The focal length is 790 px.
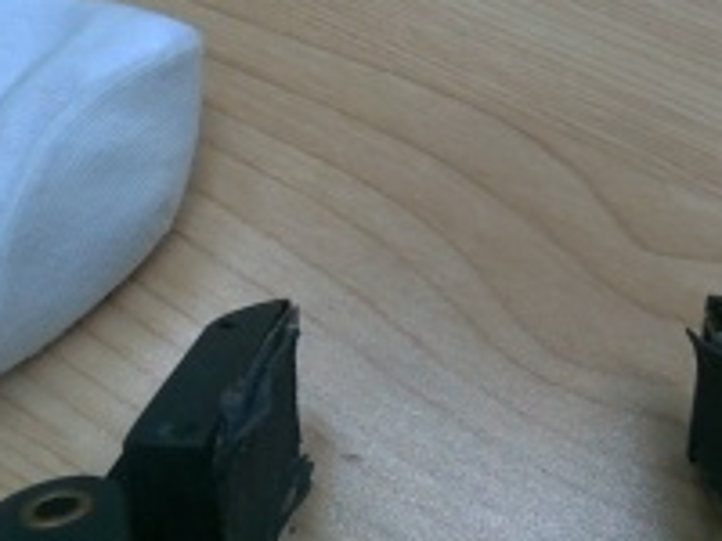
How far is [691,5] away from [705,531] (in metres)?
0.106

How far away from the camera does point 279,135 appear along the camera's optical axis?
14.4 cm

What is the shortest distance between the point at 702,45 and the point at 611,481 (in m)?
0.090

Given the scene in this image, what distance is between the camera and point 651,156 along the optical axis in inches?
5.27

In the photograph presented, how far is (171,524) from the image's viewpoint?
66 mm

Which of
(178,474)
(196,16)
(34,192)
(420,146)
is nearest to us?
(178,474)

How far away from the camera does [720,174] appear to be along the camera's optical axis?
0.131 meters

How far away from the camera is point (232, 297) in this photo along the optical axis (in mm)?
125

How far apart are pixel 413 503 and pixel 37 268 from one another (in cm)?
6.1

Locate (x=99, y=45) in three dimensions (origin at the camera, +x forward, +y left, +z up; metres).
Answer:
(0.134, 0.042, 0.037)

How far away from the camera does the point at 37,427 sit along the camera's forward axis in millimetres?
116

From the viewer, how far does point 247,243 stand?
13.1 centimetres

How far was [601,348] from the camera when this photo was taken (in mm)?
115

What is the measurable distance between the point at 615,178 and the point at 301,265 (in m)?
0.055

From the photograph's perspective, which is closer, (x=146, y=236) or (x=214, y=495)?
(x=214, y=495)

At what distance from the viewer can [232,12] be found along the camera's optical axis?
0.163 metres

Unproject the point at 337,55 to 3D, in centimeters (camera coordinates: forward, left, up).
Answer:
(15.4, 0.4, 4.1)

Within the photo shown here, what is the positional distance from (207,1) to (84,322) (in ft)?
0.248

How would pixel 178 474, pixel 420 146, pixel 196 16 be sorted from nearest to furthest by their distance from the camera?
1. pixel 178 474
2. pixel 420 146
3. pixel 196 16

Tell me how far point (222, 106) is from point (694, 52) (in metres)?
0.090

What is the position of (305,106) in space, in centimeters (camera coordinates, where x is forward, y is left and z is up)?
(14.7, 1.0, 3.0)

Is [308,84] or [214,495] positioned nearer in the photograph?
[214,495]

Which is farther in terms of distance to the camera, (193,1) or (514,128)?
(193,1)
